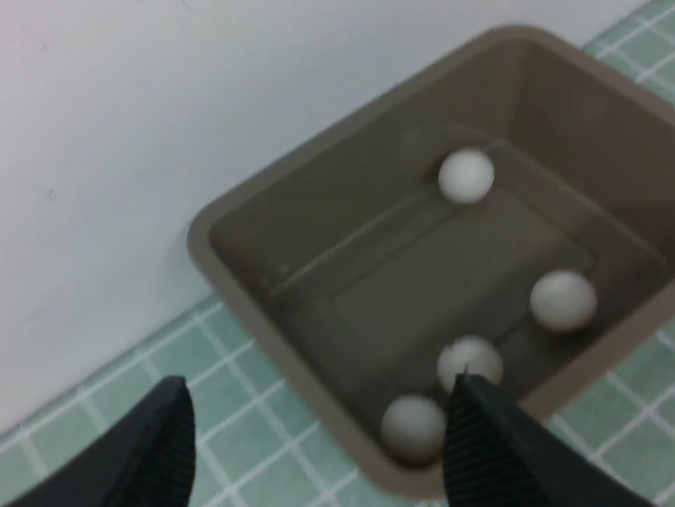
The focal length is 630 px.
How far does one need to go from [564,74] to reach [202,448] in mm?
357

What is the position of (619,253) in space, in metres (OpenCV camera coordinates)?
(0.202, 0.000, 0.470)

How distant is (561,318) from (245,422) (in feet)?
0.733

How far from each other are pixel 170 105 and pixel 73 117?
50 millimetres

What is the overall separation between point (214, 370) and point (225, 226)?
11.7 cm

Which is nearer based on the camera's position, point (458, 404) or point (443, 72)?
point (458, 404)

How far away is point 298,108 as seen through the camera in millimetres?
383

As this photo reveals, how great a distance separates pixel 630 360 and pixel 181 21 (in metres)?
0.347

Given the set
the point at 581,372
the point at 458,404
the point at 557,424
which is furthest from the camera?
the point at 557,424

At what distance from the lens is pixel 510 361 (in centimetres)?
43.4

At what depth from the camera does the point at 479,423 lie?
0.326 ft

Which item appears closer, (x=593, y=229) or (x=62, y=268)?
(x=62, y=268)

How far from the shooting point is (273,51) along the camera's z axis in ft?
1.114

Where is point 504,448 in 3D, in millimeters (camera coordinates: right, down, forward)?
(23, 28, 91)

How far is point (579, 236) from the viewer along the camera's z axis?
0.483 metres

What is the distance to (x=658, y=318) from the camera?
348 millimetres

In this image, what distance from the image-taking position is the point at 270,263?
1.423 feet

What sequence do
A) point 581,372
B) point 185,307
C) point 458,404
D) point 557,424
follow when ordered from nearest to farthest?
point 458,404 → point 581,372 → point 557,424 → point 185,307

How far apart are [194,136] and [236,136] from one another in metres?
0.029

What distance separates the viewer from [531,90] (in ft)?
1.579

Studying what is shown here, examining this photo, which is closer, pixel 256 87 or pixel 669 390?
pixel 256 87

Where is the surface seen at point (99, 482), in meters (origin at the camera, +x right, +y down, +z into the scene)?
(-0.029, 0.028, 0.077)

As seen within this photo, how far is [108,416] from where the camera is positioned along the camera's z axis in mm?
433
